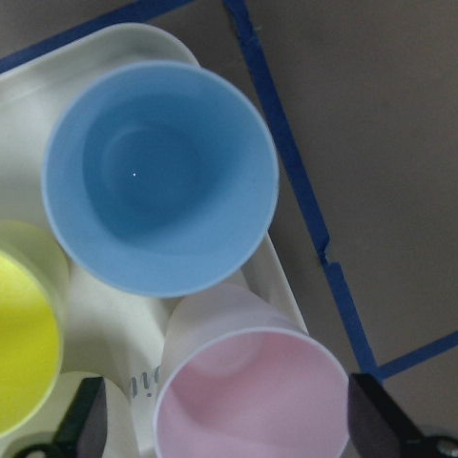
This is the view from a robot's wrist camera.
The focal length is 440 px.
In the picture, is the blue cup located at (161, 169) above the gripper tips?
yes
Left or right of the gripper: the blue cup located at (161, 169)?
left
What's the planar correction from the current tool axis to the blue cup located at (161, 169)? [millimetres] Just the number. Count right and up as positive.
-27, 81
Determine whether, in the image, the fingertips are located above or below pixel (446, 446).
above
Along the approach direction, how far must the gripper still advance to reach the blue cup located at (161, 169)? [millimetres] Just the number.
65
